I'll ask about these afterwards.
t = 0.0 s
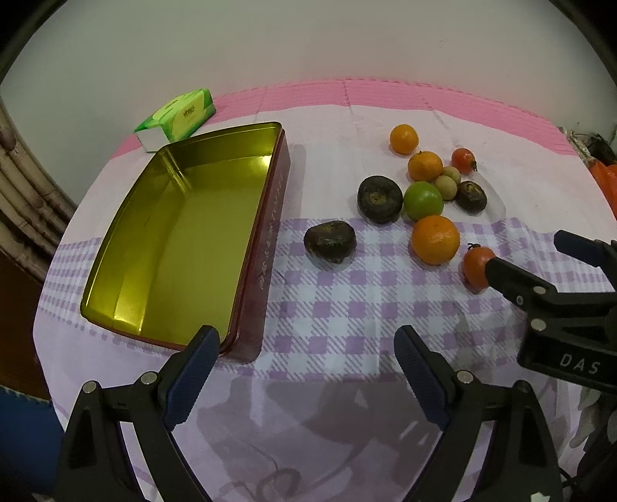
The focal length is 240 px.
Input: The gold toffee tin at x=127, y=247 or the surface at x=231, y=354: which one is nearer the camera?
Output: Of the gold toffee tin at x=127, y=247 and the surface at x=231, y=354, the one in front from the camera's view is the surface at x=231, y=354.
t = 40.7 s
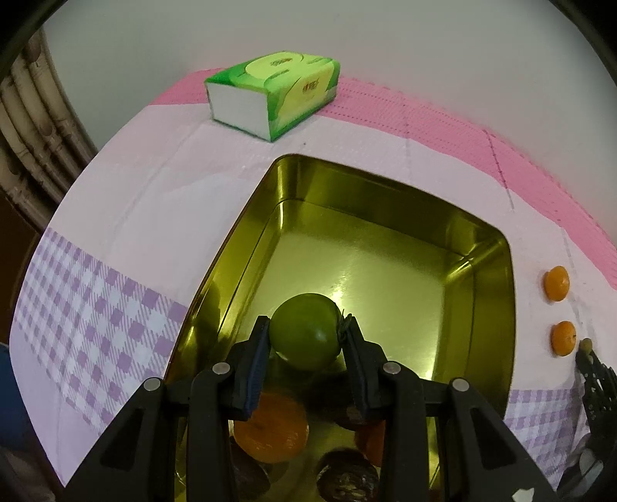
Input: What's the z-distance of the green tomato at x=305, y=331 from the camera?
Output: The estimated depth of the green tomato at x=305, y=331 from the camera is 104 millimeters.
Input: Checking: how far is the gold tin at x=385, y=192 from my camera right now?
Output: From the viewpoint of this photo, the gold tin at x=385, y=192 is 145 millimeters away.
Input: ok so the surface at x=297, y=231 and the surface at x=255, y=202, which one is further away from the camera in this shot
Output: Ranking the surface at x=297, y=231 and the surface at x=255, y=202 by depth, the farther comes out as the surface at x=297, y=231.
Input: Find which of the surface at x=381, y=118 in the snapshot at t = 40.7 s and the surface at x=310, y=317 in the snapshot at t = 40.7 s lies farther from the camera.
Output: Of the surface at x=381, y=118 in the snapshot at t = 40.7 s and the surface at x=310, y=317 in the snapshot at t = 40.7 s, the one farther from the camera is the surface at x=381, y=118 in the snapshot at t = 40.7 s.
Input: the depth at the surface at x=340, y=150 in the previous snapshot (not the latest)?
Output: Along the camera's viewing axis, the surface at x=340, y=150 in the previous snapshot (not the latest) is 267 millimeters out.
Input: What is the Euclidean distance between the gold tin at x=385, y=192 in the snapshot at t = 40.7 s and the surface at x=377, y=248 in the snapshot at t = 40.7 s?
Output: The vector from the gold tin at x=385, y=192 in the snapshot at t = 40.7 s to the surface at x=377, y=248 in the snapshot at t = 40.7 s has a length of 43 millimeters.
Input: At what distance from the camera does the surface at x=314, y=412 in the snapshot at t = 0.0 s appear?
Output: The depth of the surface at x=314, y=412 in the snapshot at t = 0.0 s is 140 millimeters.
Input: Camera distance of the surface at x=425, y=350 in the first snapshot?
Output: The range from the camera to the surface at x=425, y=350 in the first snapshot is 82 millimeters.
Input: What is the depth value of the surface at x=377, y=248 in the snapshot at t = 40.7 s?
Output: Seen from the camera, the surface at x=377, y=248 in the snapshot at t = 40.7 s lies at a depth of 168 millimeters.
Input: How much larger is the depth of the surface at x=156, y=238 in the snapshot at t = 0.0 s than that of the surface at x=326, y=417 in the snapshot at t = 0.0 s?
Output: Depth-wise, the surface at x=156, y=238 in the snapshot at t = 0.0 s exceeds the surface at x=326, y=417 in the snapshot at t = 0.0 s by 97 millimeters.
